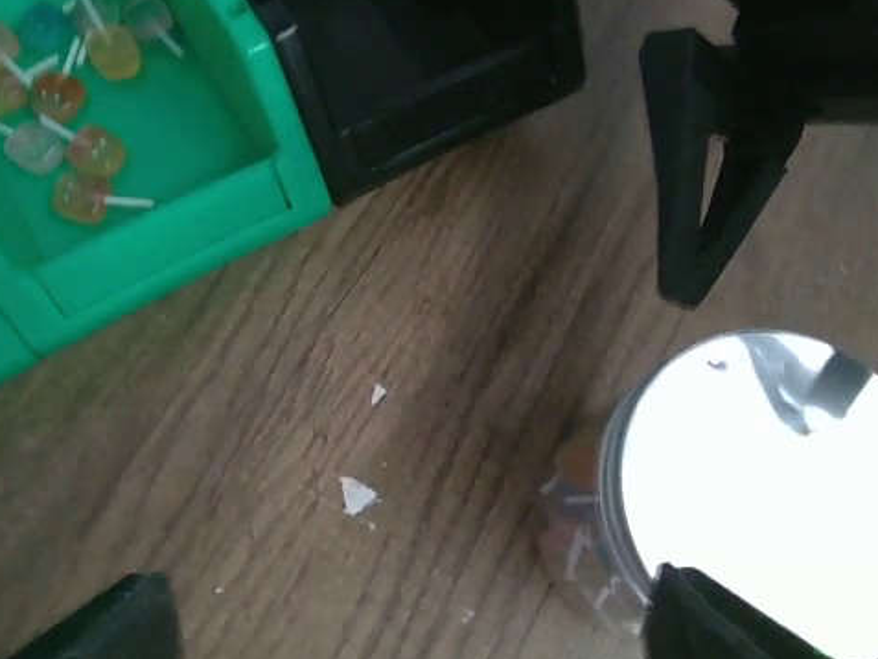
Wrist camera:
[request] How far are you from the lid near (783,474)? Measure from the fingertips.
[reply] The lid near (783,474) is 12.5cm away.
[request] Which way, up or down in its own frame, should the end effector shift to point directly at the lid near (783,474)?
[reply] Go down.
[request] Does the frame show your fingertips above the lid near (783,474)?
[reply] No.
